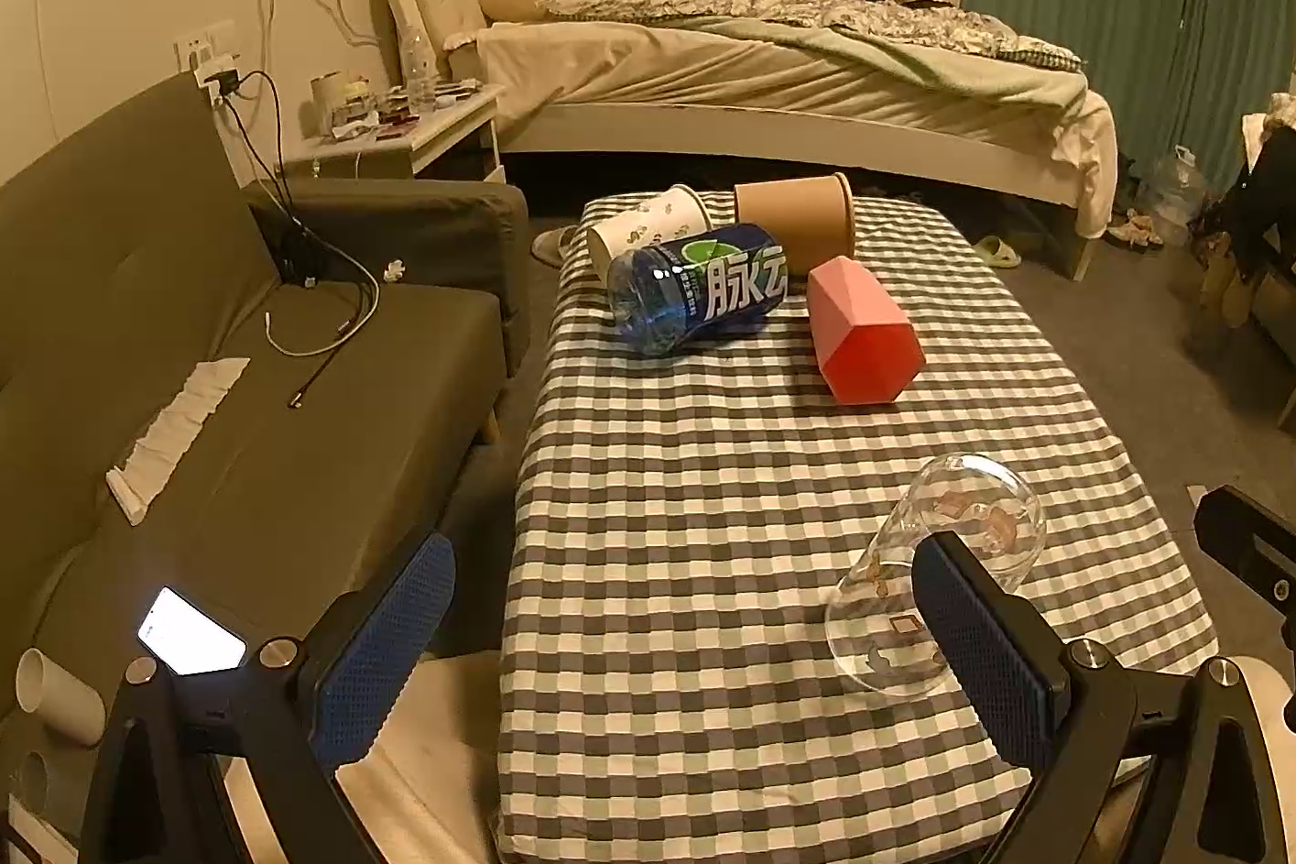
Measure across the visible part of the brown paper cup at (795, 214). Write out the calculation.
Actual span ≈ 7.5 cm
Edge pixels: (791, 179), (802, 275)
Apparent span = √((802 - 791)² + (275 - 179)²) = 97 px
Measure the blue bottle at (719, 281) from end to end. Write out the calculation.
Actual span ≈ 12.0 cm
Edge pixels: (612, 312), (785, 263)
Apparent span = √((785 - 612)² + (312 - 263)²) = 180 px
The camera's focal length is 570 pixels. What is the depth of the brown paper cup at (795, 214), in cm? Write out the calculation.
Distance from the camera = focal length · actual span / apparent span = 570 · 7.5 / 97 = 44.1 cm
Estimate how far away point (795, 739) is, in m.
0.193
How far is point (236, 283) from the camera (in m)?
0.724
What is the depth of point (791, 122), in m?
1.329
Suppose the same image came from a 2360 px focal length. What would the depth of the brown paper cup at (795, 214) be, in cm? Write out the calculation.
Distance from the camera = focal length · actual span / apparent span = 2360 · 7.5 / 97 = 182.5 cm
